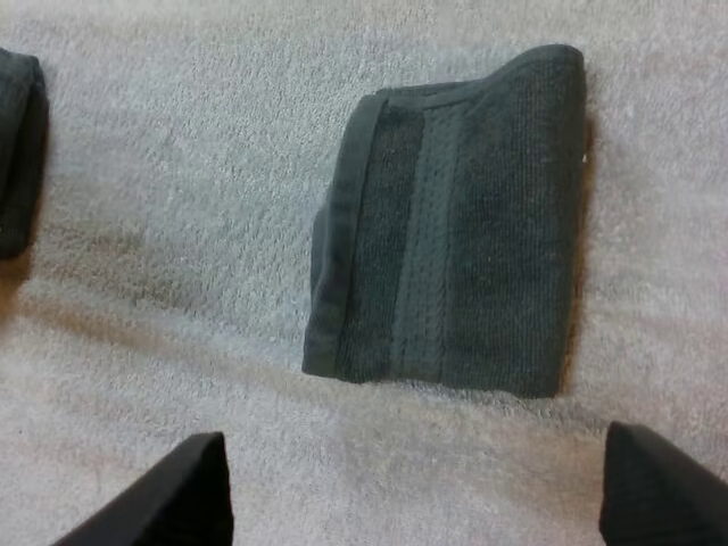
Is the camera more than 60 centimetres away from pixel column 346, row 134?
no
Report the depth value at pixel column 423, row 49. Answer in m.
0.404 metres
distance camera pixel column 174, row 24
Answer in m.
0.479 metres
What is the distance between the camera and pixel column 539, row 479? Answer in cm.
33.1 centimetres
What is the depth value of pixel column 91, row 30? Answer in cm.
50.8 centimetres
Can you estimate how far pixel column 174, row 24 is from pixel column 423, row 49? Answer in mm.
186 millimetres
